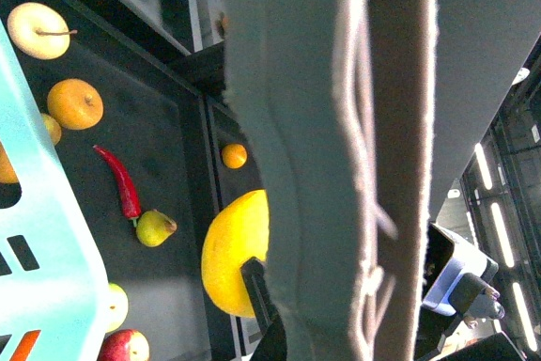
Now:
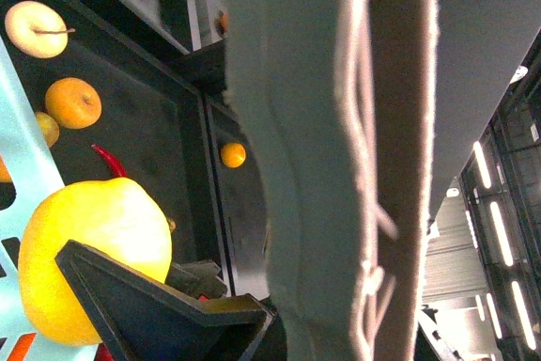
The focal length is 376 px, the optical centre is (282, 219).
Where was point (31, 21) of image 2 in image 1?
[33, 22]
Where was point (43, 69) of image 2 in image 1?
[45, 70]
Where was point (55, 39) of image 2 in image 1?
[57, 40]
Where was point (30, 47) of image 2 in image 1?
[32, 48]
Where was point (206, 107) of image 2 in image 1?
[207, 108]
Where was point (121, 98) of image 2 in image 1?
[123, 99]
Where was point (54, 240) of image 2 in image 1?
moved
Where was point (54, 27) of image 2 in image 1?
[57, 28]
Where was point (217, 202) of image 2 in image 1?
[218, 203]
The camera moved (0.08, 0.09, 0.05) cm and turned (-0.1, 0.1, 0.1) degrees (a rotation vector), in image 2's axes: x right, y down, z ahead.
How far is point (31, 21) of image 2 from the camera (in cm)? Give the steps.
In image 1: (33, 22)
Lens distortion: small
Corrected for the turn = (33, 22) rotated by (0.1, -0.1, -0.1) degrees = (31, 21)
Disparity in x = 31 - 31 = 0 px, too small to triangulate
Depth: about 55.2 cm
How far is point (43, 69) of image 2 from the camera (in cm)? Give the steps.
In image 1: (45, 70)
Lens distortion: small
Corrected for the turn = (45, 70) rotated by (0.1, -0.1, -0.1) degrees = (44, 69)
Disparity in x = 44 - 43 = 1 px, too small to triangulate
Depth: about 61.7 cm
